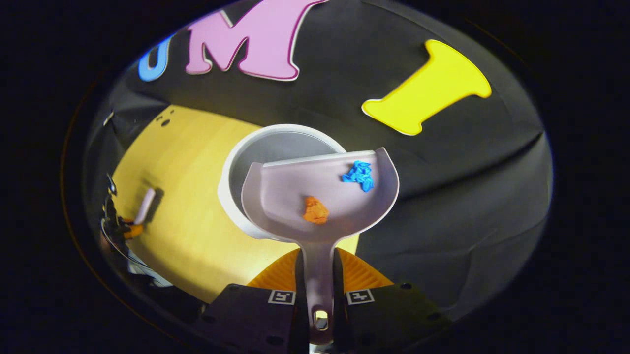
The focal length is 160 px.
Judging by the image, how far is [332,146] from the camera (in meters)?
0.297

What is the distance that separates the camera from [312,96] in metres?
0.309

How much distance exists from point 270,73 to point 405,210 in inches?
28.14

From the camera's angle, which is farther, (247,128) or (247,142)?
(247,128)

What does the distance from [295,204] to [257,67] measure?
331mm

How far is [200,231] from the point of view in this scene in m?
0.354

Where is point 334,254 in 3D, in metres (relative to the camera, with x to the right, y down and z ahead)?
(0.016, 0.071, 0.120)

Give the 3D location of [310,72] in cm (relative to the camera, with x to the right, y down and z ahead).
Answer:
(-1.1, -24.4, 24.3)

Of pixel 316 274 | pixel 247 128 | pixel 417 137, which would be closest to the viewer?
pixel 316 274

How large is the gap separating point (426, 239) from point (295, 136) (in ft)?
2.122

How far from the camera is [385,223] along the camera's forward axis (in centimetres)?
66.0

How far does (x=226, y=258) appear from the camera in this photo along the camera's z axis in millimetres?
346

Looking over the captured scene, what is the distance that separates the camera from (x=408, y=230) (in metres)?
0.562

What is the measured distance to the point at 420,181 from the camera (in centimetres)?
50.3

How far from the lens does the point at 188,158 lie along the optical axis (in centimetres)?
43.6

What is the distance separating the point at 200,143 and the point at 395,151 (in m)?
0.676

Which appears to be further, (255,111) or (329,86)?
(255,111)

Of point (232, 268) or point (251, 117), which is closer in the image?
point (232, 268)

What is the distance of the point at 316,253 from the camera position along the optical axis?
11.8 cm

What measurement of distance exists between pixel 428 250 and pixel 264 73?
33.68 inches

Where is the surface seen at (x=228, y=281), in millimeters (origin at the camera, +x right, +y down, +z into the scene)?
(-255, 333, 313)

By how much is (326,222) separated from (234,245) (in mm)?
352

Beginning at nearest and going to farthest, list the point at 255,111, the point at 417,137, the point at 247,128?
the point at 417,137 → the point at 255,111 → the point at 247,128
